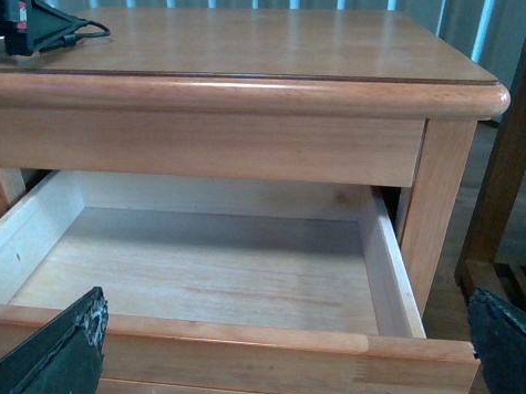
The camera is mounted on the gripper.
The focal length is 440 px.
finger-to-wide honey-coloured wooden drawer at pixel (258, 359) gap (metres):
0.151
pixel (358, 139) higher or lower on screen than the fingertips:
higher
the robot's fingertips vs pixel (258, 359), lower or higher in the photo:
higher
